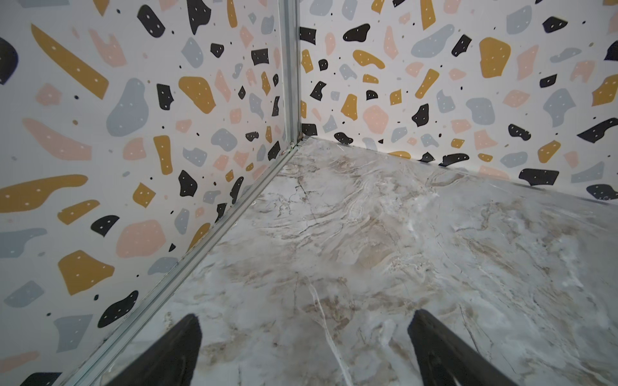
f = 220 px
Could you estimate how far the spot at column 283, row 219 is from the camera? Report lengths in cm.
Estimated at 35.5 cm.
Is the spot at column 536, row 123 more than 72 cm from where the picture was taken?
no
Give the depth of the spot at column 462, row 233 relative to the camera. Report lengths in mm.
Around 333 mm.
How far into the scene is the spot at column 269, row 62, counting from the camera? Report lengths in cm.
The camera is 43.4 cm from the spot at column 269, row 62.
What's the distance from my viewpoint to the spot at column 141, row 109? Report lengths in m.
0.253 m, roughly.
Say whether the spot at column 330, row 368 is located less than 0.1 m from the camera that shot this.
no
